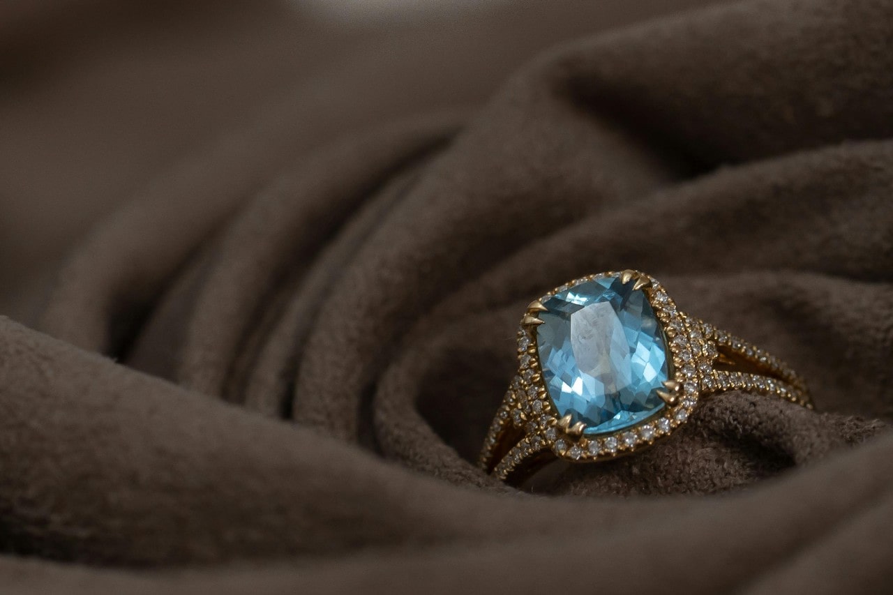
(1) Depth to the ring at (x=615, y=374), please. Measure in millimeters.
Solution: approx. 83 mm
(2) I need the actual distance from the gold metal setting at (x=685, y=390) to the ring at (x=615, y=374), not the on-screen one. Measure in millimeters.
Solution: approx. 5 mm
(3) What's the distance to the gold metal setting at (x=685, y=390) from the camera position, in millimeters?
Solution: approx. 82 mm
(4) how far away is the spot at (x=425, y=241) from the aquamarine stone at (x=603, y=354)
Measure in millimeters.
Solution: approx. 19 mm
